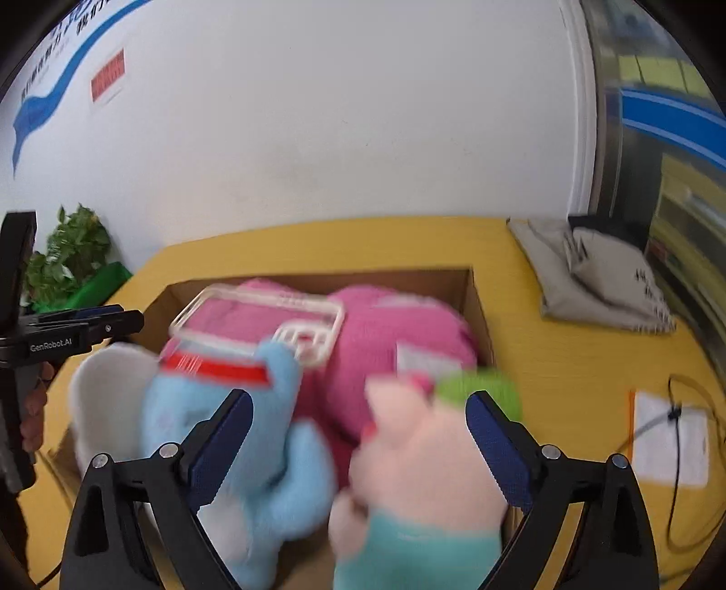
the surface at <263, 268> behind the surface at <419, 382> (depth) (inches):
15.3
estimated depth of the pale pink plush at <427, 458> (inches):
4.9
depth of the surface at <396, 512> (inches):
4.4
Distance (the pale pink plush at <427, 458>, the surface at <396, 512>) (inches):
1.3
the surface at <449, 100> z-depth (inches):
18.4
